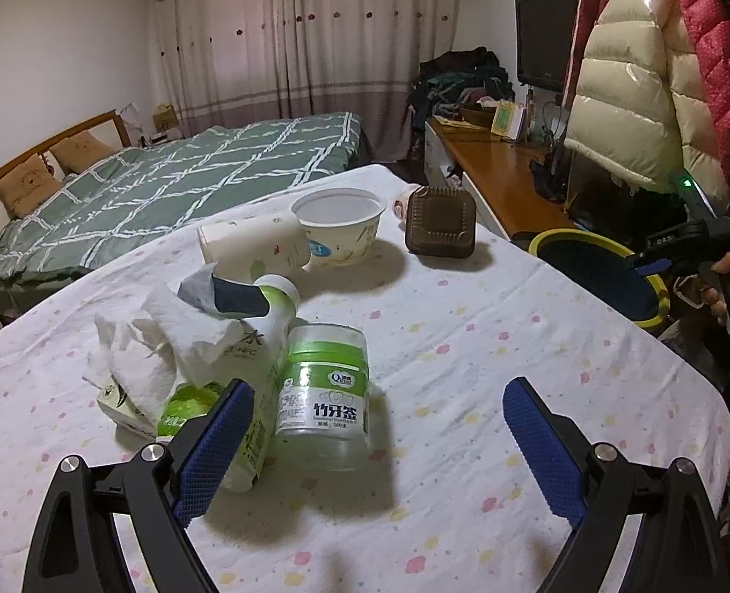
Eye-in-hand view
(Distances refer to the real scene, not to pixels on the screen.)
How far would I have to move to get from the spot at (178, 69) to the spot at (354, 290) in a straight line?

3404 millimeters

Quick check: how far is the spot at (469, 548) from the spot at (319, 279)?

241 millimeters

Report the depth value at the spot at (623, 170).

420 millimeters

